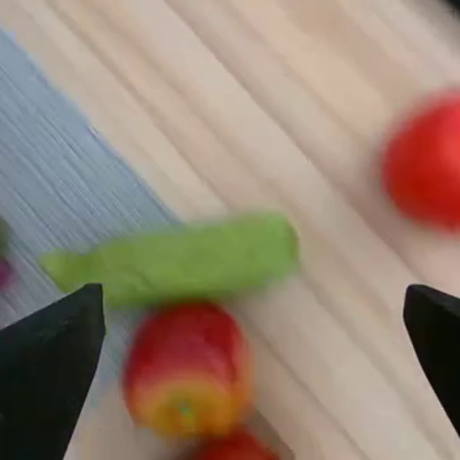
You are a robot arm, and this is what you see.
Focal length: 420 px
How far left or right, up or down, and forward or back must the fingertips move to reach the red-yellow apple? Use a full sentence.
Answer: Reaching the red-yellow apple means the fingers travel 2.5cm to the left, 6.2cm down and 5.1cm forward.
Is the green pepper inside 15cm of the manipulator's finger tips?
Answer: Yes.
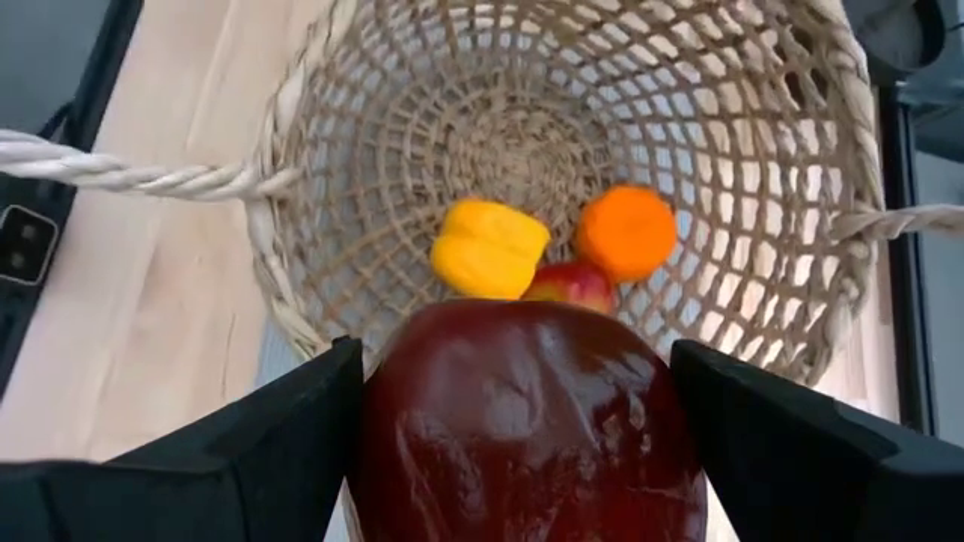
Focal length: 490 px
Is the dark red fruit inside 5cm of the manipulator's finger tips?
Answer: Yes.
